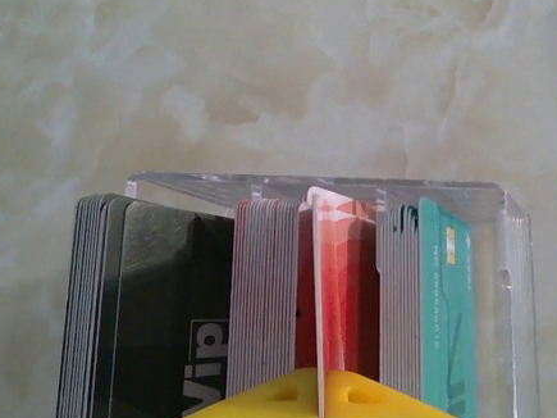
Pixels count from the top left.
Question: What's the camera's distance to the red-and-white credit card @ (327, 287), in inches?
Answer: 4.3 inches

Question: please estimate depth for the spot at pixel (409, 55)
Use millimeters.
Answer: 193 millimeters

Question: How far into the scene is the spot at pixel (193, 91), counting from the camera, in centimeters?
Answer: 21.0 centimeters

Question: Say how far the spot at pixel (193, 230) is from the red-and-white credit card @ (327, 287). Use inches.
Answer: 1.8 inches

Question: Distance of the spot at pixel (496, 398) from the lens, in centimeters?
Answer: 16.2 centimeters

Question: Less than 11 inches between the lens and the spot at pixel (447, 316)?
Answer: yes

